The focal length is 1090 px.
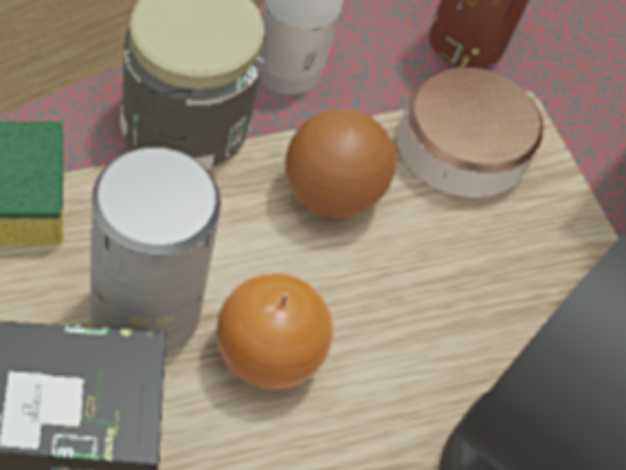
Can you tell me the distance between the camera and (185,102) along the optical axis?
64.2 cm

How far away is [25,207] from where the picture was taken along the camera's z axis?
2.054ft

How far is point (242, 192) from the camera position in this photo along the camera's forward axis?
2.311 ft

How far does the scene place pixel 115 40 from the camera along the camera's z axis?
6.104ft

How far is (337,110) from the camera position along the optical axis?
0.674 metres

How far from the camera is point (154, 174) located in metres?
0.550
